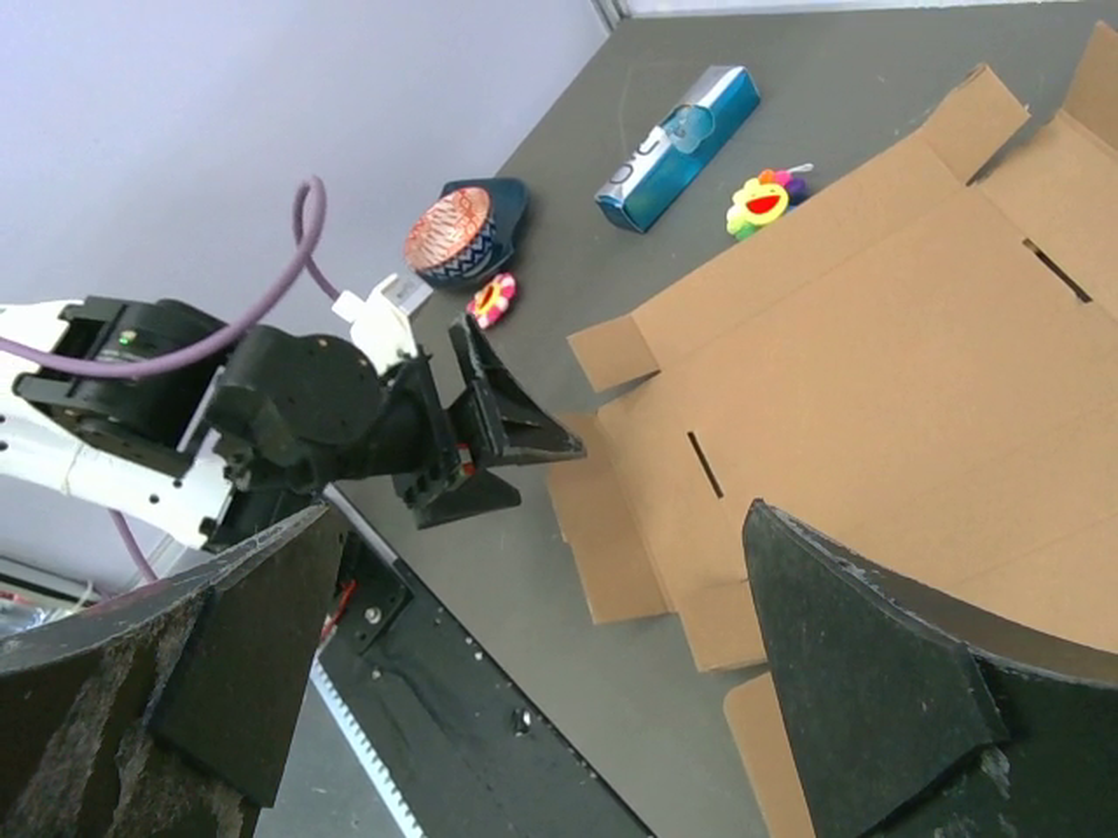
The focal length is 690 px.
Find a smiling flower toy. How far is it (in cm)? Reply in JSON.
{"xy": [766, 196], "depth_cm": 59.1}
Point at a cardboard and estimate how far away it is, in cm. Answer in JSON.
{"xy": [898, 374], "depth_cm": 46.8}
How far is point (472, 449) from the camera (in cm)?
41.5
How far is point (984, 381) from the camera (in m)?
0.435
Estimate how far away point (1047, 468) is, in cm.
39.3
